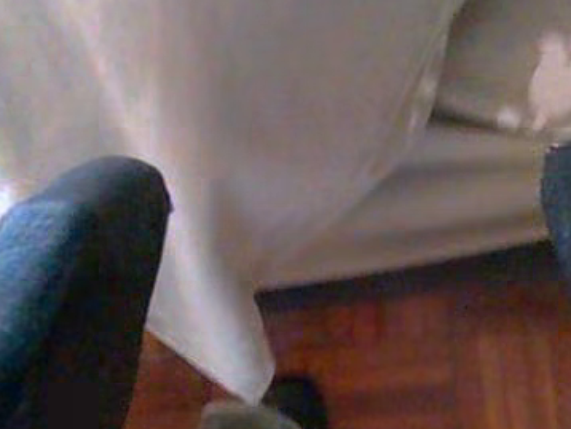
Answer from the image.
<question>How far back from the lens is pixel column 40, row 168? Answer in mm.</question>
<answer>180</answer>
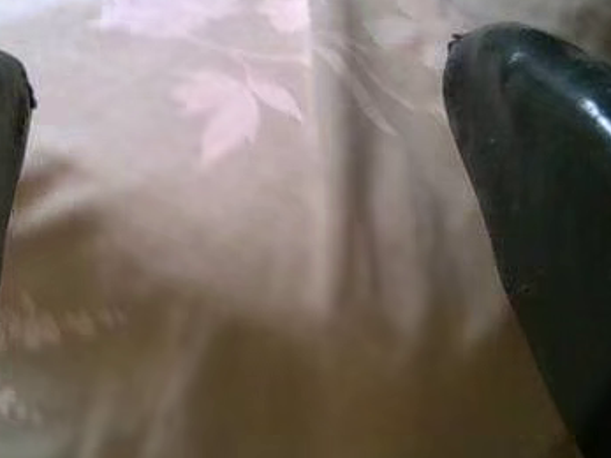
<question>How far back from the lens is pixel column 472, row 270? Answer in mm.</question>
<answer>221</answer>
